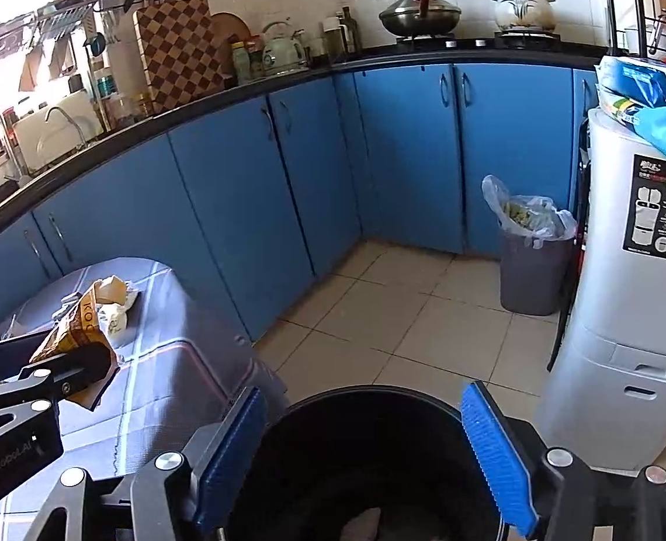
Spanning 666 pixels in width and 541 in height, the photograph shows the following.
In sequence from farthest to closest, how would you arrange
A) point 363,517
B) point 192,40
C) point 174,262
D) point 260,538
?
point 192,40 → point 174,262 → point 363,517 → point 260,538

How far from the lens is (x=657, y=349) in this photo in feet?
1.242

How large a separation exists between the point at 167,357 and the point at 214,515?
0.830 feet

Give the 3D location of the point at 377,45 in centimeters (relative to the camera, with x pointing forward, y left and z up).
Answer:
(151.3, -19.1, 111.7)

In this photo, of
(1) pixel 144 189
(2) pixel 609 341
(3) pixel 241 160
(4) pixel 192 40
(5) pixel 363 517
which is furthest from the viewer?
(4) pixel 192 40

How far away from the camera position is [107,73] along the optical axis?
0.970m

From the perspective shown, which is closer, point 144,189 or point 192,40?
point 144,189

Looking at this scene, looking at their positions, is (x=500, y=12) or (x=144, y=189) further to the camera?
(x=500, y=12)

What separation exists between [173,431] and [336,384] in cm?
77.5

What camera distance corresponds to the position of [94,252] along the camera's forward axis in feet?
2.171

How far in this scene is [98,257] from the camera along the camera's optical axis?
0.671 m

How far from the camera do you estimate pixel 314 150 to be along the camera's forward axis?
47.19 inches

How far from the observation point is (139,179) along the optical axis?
28.60 inches

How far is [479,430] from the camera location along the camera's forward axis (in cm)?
9.3

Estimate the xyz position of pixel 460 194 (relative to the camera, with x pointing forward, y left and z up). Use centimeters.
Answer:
(118.4, -44.0, 27.3)

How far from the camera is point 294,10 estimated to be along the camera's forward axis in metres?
1.346

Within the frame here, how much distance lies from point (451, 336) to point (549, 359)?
12.06 inches

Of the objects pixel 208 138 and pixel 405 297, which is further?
pixel 405 297

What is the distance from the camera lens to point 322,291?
1.349 meters

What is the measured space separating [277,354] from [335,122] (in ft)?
2.784

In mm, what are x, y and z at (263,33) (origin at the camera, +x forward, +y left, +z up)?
(1343, 333, 1072)

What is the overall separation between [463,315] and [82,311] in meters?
1.102

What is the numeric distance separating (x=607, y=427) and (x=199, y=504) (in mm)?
769
